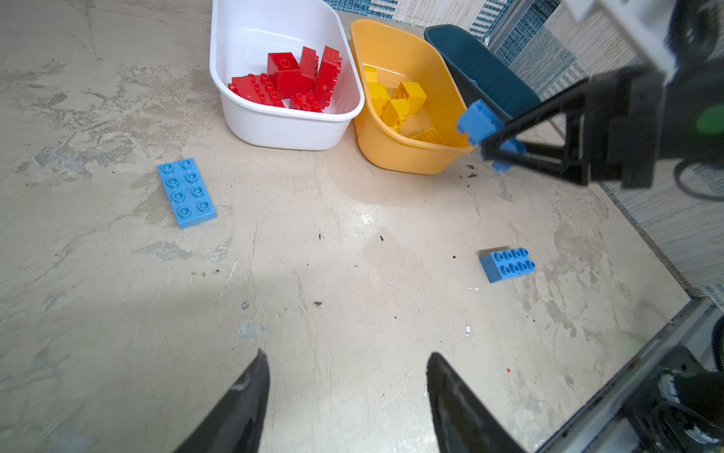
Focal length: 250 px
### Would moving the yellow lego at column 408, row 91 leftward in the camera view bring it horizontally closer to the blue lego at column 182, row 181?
Yes.

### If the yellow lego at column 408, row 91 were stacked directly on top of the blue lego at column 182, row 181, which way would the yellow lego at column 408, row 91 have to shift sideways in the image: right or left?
Left.

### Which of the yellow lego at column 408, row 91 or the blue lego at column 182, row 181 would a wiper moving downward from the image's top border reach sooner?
The yellow lego.

